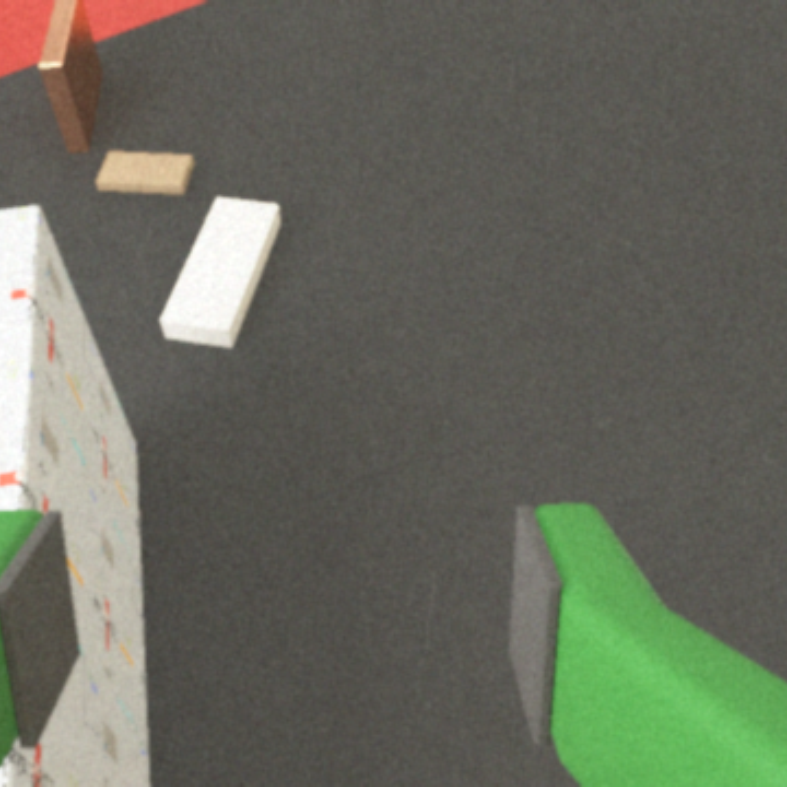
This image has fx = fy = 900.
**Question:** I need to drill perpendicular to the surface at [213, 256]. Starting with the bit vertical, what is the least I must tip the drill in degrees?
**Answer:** 0

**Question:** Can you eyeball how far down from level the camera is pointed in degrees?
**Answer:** 53

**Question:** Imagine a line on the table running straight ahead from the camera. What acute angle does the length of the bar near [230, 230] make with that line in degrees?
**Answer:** 11

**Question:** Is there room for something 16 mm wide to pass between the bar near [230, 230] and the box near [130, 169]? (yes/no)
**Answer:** yes

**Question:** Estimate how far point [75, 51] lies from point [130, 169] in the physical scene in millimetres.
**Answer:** 80

